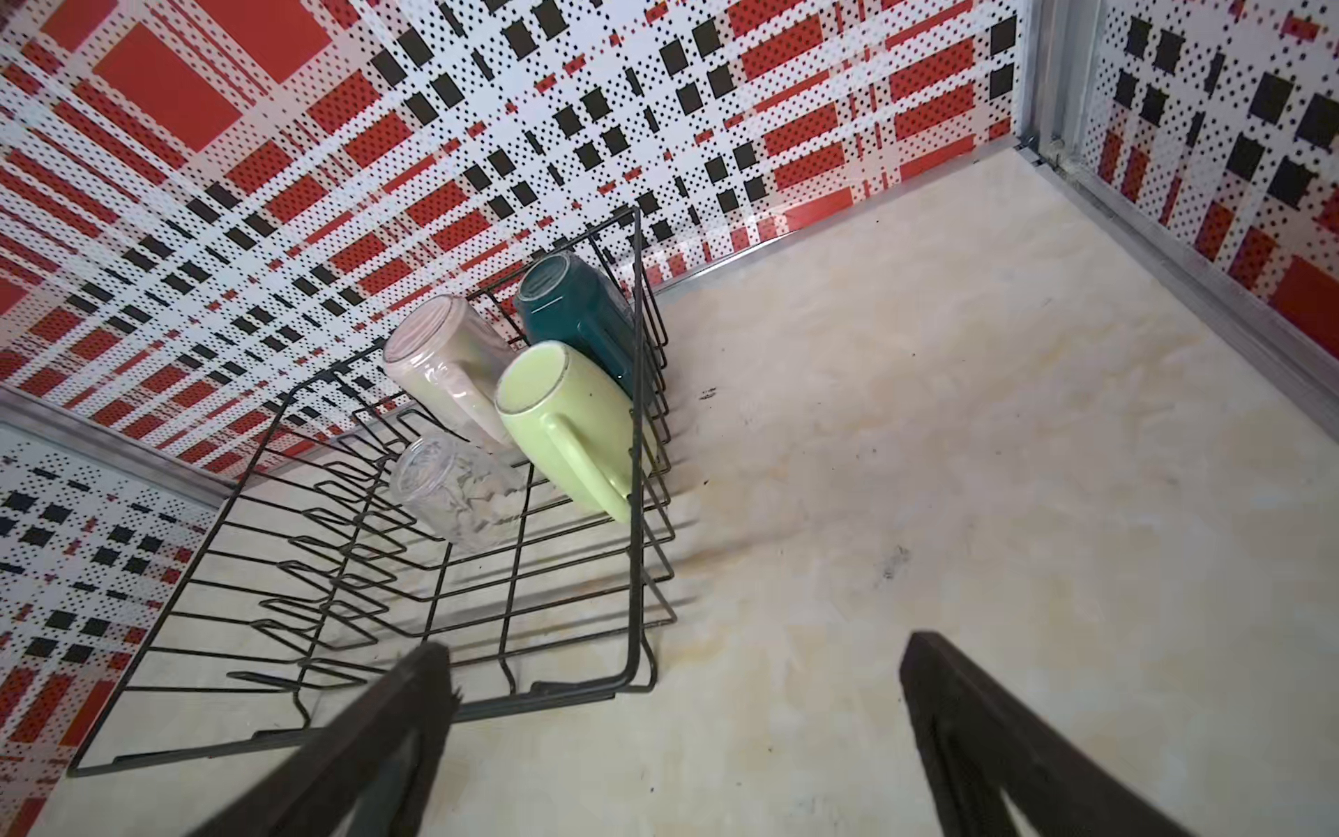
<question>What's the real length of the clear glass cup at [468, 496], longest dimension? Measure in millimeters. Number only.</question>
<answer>110</answer>
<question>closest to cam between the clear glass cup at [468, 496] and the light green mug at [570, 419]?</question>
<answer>light green mug</answer>
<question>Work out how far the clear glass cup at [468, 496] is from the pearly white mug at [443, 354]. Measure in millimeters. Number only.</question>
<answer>107</answer>
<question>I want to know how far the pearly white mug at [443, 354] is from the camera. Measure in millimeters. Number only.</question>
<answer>353</answer>
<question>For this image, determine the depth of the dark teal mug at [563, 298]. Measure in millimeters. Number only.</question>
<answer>331</answer>
